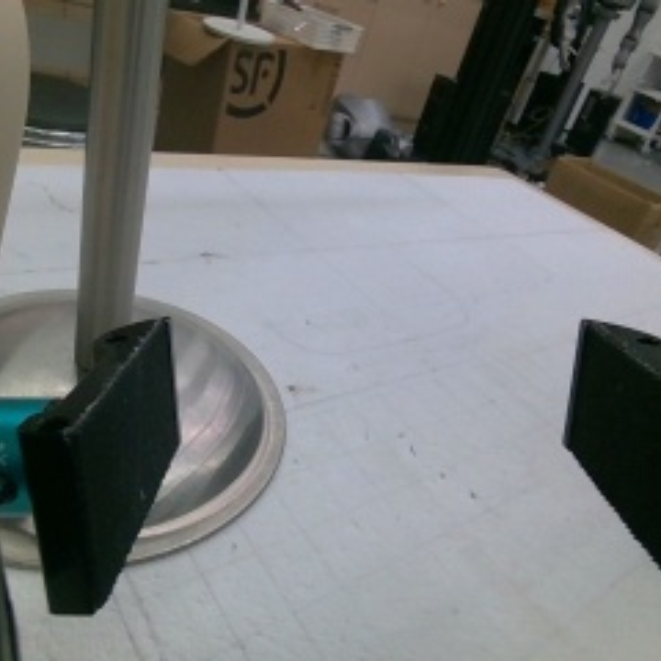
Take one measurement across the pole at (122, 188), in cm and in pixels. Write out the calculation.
Real size ≈ 1.7 cm
Endpoints: (84, 185), (144, 190)
Size in pixels = √((144 - 84)² + (190 - 185)²) = 60 px
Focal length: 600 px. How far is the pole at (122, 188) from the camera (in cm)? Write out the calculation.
Distance from the camera = focal length × real size / size in pixels = 600 × 1.7 / 60 = 17.0 cm
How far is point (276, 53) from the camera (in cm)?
171.5
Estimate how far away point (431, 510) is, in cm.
23.2
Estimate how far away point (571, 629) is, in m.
0.205
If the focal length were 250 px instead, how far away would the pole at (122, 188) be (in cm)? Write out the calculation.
Distance from the camera = focal length × real size / size in pixels = 250 × 1.7 / 60 = 7.1 cm
